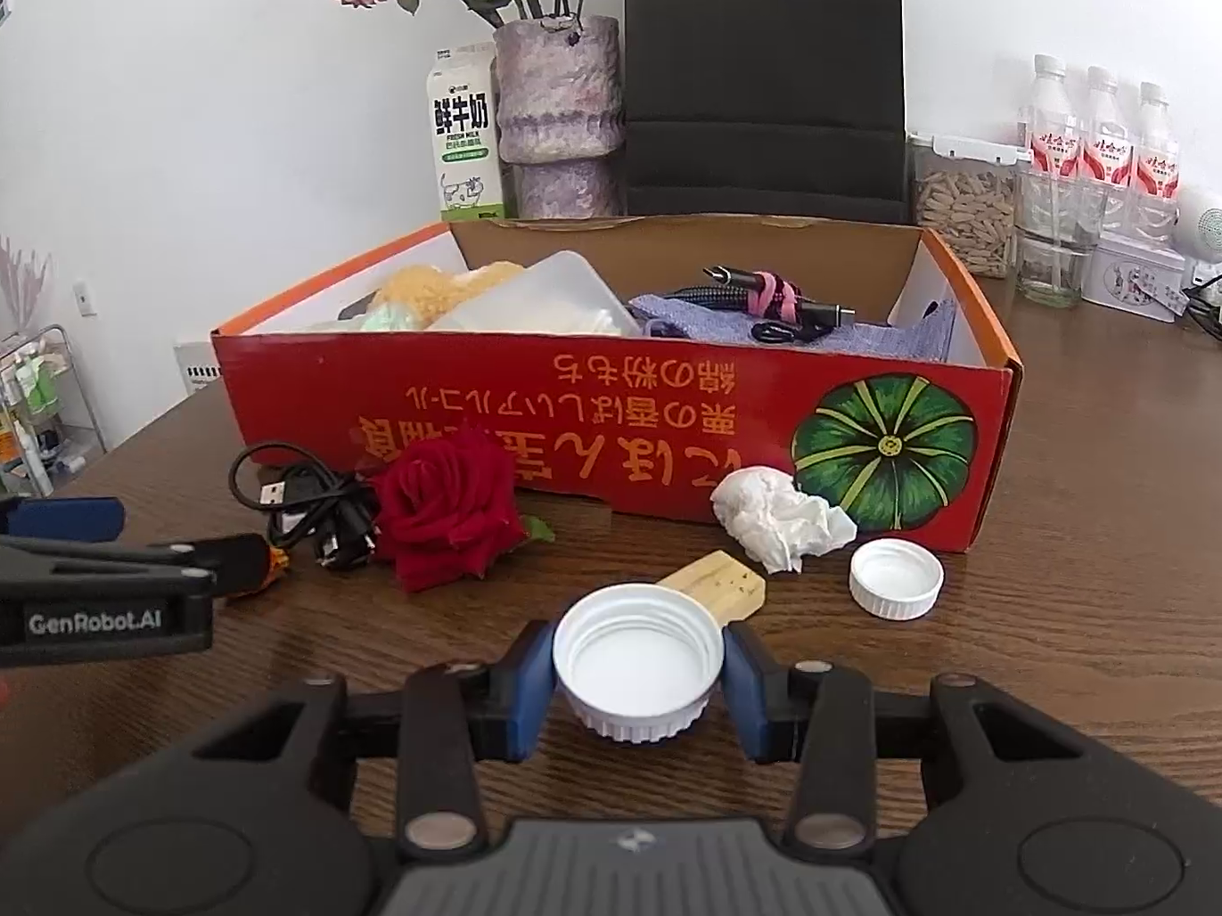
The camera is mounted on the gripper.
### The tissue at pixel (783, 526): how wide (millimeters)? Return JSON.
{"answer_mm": 25}

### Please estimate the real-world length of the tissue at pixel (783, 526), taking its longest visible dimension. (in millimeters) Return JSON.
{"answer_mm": 39}

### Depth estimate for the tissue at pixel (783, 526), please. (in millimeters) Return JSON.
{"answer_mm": 204}

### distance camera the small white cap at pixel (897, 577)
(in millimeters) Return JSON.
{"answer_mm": 200}

